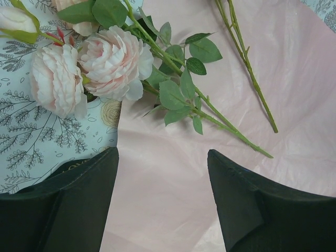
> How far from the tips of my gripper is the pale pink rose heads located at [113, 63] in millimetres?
90 mm
